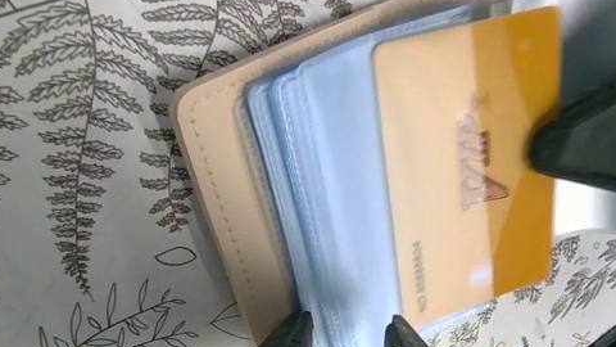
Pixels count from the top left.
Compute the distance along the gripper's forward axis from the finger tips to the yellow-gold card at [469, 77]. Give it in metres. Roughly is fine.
0.05 metres
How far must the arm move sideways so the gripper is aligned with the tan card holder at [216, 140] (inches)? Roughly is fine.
1 inch to the left
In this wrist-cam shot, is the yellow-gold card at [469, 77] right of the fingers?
Yep
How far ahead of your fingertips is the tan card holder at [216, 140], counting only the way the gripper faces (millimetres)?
12 millimetres
